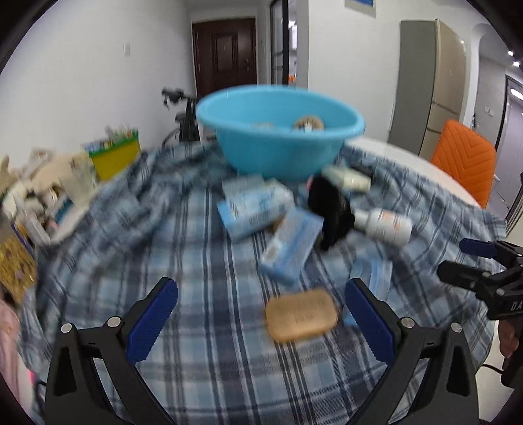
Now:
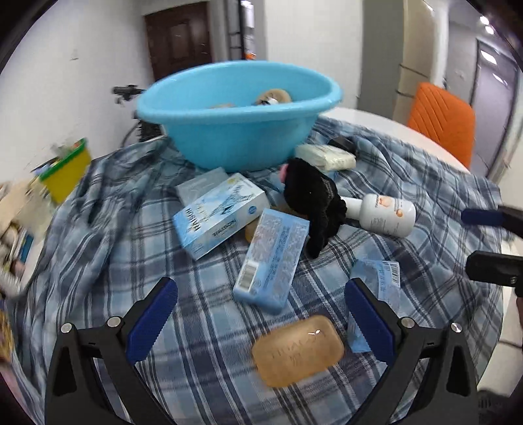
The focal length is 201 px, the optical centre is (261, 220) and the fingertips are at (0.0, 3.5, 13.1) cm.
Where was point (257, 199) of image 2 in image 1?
[287, 199]
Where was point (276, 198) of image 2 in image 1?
[301, 203]
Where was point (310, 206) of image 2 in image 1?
[326, 210]
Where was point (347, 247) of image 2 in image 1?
[351, 247]
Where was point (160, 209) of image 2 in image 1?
[204, 198]
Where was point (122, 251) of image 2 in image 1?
[168, 223]
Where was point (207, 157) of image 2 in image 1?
[248, 164]
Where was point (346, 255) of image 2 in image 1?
[350, 252]
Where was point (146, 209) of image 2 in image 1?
[192, 196]
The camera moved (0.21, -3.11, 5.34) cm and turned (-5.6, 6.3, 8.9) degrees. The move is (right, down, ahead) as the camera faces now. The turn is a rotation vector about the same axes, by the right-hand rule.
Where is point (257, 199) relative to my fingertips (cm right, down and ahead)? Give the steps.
Same point in image 1: (287, 199)
Lens distortion: small
Corrected for the turn = (287, 199) rotated by (5.6, -6.3, -8.9) degrees = (260, 177)
Shift in y = 177 − 199 = -22 px
Pixels from centre = 177 − 220 = -43 px
Depth = (focal length × move down − pixels from centre × move ahead) / shift = (201 × (-3.11) − (-43) × 5.34) / (-22) = (-625.11 − (-229.62)) / (-22) = -395.49 / (-22) = 18.0 cm
Right of the camera = (x − centre x) × depth / focal length = (257 − 261) × 18.0 / 201 = -0.4 cm
Down from the camera = (y − centre y) × depth / focal length = (199 − 220) × 18.0 / 201 = -1.9 cm
From the fingertips = (right, down, depth) − fingertips = (-0.4, -1.9, 18.0) − (0.0, 3.5, 13.1) = (-0.4, -5.4, 4.9) cm
Is that point where the fingertips would close? no
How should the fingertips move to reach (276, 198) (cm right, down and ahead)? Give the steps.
Same point in image 1: (301, 203)
Lens distortion: small
Corrected for the turn = (301, 203) rotated by (5.6, -6.3, -8.9) degrees = (274, 179)
Shift in y = 179 − 198 = -19 px
Pixels from centre = 179 − 220 = -41 px
Depth = (focal length × move down − pixels from centre × move ahead) / shift = (201 × (-3.11) − (-41) × 5.34) / (-19) = (-625.11 − (-218.94)) / (-19) = -406.17 / (-19) = 21.4 cm
Right of the camera = (x − centre x) × depth / focal length = (276 − 261) × 21.4 / 201 = 1.6 cm
Down from the camera = (y − centre y) × depth / focal length = (198 − 220) × 21.4 / 201 = -2.3 cm
From the fingertips = (right, down, depth) − fingertips = (1.6, -2.3, 21.4) − (0.0, 3.5, 13.1) = (1.6, -5.8, 8.3) cm
Is that point where the fingertips would close? no
